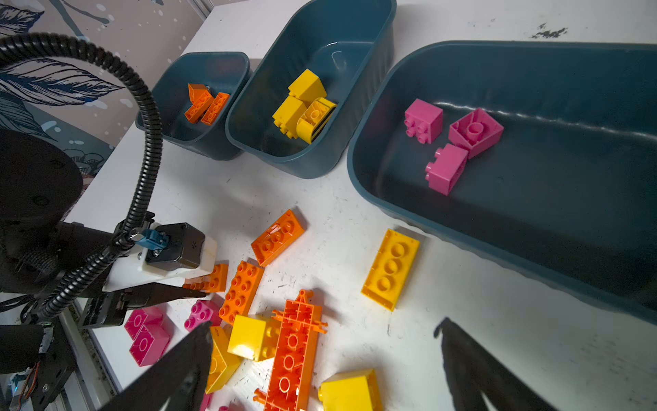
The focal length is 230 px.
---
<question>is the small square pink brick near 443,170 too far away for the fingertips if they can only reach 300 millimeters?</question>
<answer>no</answer>
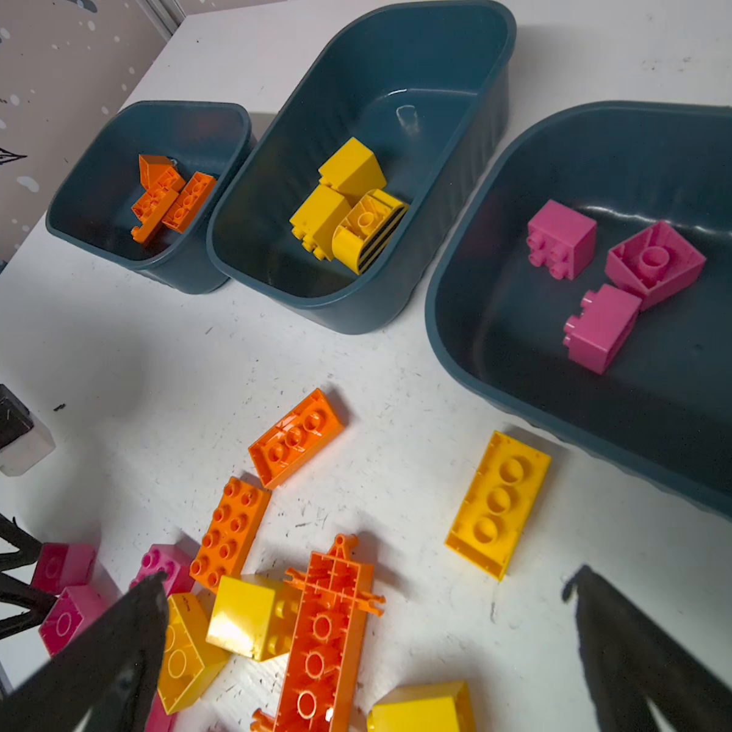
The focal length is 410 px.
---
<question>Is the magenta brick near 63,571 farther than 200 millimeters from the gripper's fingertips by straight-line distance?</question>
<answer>yes</answer>
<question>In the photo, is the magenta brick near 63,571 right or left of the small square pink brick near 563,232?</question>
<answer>left</answer>
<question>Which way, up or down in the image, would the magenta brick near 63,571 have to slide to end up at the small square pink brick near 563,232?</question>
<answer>up</answer>
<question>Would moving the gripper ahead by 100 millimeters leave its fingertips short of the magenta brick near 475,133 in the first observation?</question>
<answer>yes</answer>
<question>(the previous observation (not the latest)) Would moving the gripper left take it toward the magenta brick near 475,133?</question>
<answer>no</answer>
